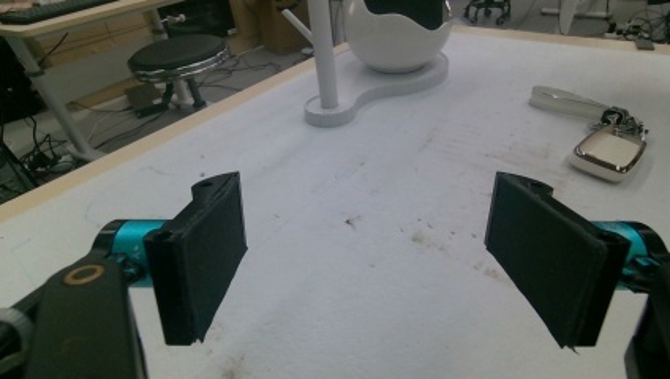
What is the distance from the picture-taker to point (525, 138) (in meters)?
0.324

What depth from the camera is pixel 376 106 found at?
40.0 centimetres

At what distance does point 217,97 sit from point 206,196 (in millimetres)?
2110

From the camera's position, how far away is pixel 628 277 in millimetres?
71

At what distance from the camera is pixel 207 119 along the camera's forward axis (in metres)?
0.413

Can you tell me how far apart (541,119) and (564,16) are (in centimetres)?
269.8

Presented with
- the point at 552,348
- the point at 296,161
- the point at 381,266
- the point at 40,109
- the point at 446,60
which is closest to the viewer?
the point at 552,348

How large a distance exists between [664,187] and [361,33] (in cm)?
31.7

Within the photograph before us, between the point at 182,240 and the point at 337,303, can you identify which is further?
the point at 337,303

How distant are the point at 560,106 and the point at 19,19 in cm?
144.9

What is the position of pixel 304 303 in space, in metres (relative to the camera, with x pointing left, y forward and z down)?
(0.017, 0.205, 0.069)

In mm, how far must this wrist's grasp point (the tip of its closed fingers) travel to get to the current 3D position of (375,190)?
172

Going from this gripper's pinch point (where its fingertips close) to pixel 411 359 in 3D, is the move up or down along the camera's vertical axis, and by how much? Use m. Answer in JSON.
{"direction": "down", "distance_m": 0.081}

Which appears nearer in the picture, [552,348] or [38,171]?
[552,348]

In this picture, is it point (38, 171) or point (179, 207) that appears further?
point (38, 171)

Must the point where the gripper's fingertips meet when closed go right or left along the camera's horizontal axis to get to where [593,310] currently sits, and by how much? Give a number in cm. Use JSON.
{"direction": "right", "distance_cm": 4.2}

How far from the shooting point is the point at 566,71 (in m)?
0.439

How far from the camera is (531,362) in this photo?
169 mm

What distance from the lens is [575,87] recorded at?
0.401 m

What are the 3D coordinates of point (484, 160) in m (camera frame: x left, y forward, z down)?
(-0.134, 0.302, -0.025)

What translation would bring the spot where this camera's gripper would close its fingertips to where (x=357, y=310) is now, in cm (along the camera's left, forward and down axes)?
(-0.4, 8.6, 6.4)

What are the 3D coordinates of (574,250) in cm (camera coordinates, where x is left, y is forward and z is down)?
(-5.0, 7.1, 1.3)

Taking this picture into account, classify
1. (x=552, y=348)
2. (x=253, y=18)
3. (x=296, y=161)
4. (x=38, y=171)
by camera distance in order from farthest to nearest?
(x=253, y=18) > (x=38, y=171) > (x=296, y=161) > (x=552, y=348)

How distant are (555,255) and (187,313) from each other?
3.21 inches

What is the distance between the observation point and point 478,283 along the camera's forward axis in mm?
206

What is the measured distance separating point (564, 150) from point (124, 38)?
199.9 centimetres

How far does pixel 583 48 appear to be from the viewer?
19.83 inches
